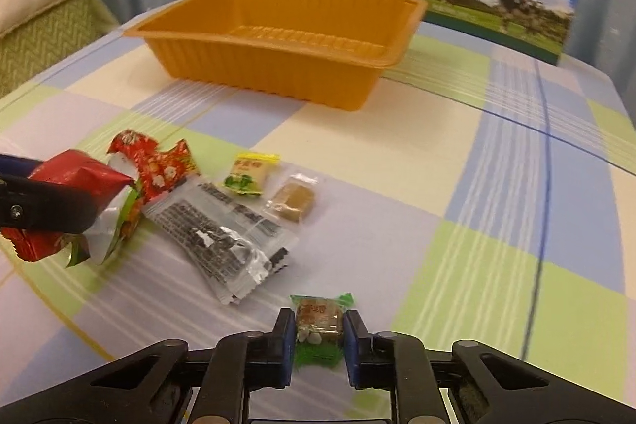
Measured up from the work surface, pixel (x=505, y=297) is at 0 centimeters.
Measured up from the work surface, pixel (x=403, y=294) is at 0 centimeters.
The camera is 17 centimeters above the work surface.
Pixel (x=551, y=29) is 6 centimeters above the work surface.
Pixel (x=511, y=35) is 2 centimeters above the work surface.
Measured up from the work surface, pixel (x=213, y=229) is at 2 centimeters.
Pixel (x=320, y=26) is 2 centimeters above the work surface.
